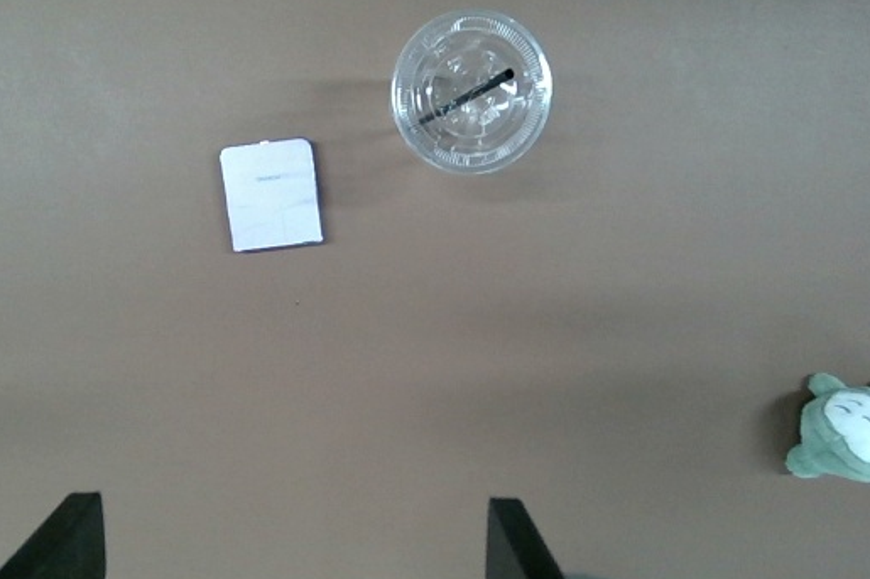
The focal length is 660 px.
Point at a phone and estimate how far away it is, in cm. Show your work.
Pixel: (274, 198)
Edge pixels: (265, 143), (277, 248)
Apparent size = sqrt((277 - 265)^2 + (248 - 143)^2) = 106 px
Actual size: about 8.6 cm
Depth = focal length * actual size / apparent size = 660 * 8.6 / 106 = 53.5 cm
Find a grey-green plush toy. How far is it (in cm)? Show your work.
Pixel: (838, 431)
Edge pixels: (833, 474), (841, 382)
Apparent size = sqrt((841 - 833)^2 + (474 - 382)^2) = 92 px
Actual size: about 7.8 cm
Depth = focal length * actual size / apparent size = 660 * 7.8 / 92 = 56.0 cm
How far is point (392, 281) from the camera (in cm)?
55.6
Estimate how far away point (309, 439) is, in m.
0.577
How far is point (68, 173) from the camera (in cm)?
53.9
